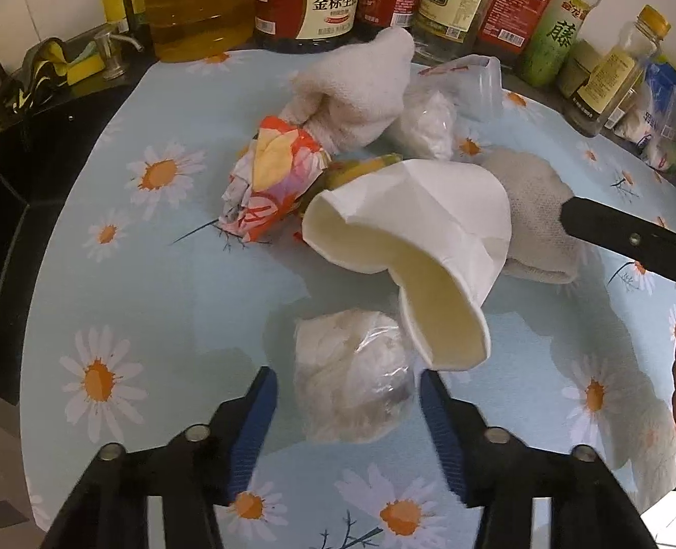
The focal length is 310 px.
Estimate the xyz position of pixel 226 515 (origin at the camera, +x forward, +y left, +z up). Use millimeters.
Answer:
(112, 56, -114)

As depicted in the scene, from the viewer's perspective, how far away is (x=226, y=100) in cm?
21.1

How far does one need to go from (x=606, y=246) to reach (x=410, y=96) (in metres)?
0.133

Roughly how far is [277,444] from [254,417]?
5.3 centimetres

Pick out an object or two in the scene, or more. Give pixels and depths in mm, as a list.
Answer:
- orange-and-pink flowered wrapper [274, 175]: 135 mm
- wrapped wad [350, 378]: 102 mm
- white towel [355, 93]: 130 mm
- white cup [426, 241]: 93 mm
- cloth [207, 312]: 149 mm

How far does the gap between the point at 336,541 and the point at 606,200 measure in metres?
0.353

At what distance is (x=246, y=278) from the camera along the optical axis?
15.8 cm

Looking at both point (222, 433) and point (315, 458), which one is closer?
point (222, 433)

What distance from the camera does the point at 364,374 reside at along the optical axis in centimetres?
10.3

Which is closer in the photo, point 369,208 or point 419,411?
point 369,208

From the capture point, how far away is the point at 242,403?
0.090 meters

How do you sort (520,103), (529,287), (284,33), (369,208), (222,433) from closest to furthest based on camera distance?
(222,433) < (369,208) < (529,287) < (284,33) < (520,103)

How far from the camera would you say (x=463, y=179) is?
12.6 cm

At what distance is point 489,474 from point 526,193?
0.140m

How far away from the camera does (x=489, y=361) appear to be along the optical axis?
0.152m

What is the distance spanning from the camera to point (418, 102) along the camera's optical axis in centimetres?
15.8

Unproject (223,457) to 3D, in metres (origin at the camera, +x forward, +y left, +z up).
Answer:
(0.065, 0.029, -0.045)

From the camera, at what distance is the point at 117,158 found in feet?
0.601
